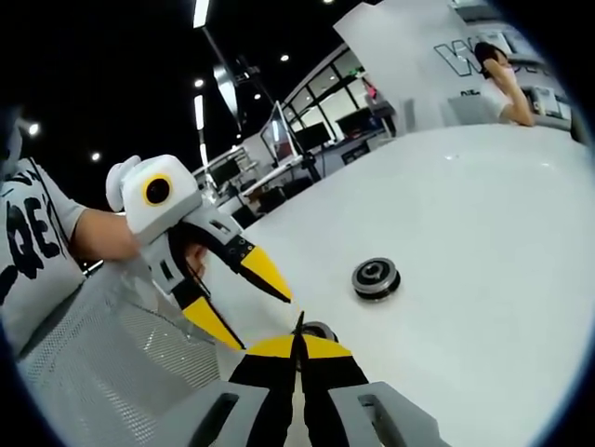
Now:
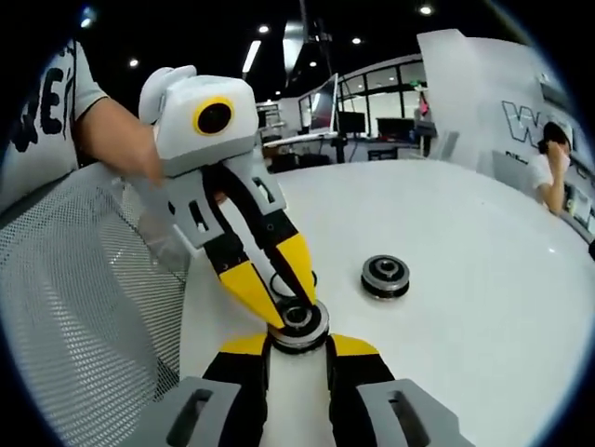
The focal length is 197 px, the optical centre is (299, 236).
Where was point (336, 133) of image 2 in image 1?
[301, 156]
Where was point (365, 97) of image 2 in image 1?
[317, 106]
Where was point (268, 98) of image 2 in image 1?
[232, 144]
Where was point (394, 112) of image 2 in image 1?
[348, 107]
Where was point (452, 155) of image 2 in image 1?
[416, 122]
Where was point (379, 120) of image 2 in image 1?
[339, 122]
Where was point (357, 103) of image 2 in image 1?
[313, 115]
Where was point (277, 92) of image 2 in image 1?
[238, 136]
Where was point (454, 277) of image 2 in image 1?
[444, 248]
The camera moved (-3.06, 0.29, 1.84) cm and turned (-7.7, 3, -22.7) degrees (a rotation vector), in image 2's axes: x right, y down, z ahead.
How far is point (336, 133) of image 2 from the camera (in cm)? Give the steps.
Match in image 1: (301, 156)
Lens distortion: too large to triangulate
Depth ≈ 61.4 cm
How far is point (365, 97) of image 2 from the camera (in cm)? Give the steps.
Match in image 1: (317, 106)
Lens distortion: too large to triangulate
Depth ≈ 324.5 cm
